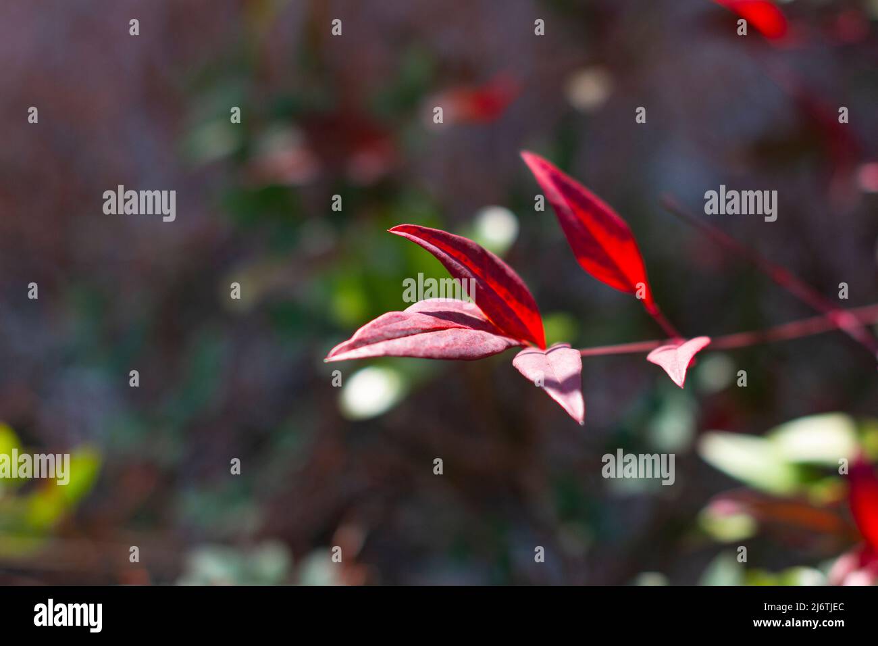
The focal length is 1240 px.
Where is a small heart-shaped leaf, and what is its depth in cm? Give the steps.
Position in the image: (556, 376)
Edges: (529, 348), (585, 421)
Size in the image = √((585 − 529)² + (421 − 348)²) = 92 px
Physical size ≈ 1.9 cm
Depth = focal length × physical size ÷ size in the image = 1240 × 1.9 ÷ 92 = 25.6 cm
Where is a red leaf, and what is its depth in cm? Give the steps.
Position in the image: (426, 334)
Edges: (329, 351), (517, 341)
Size in the image = √((517 − 329)² + (351 − 341)²) = 188 px
Physical size ≈ 4.0 cm
Depth = focal length × physical size ÷ size in the image = 1240 × 4.0 ÷ 188 = 26.4 cm
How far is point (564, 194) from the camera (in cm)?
29.4
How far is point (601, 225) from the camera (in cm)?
29.4
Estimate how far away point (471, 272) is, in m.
0.273
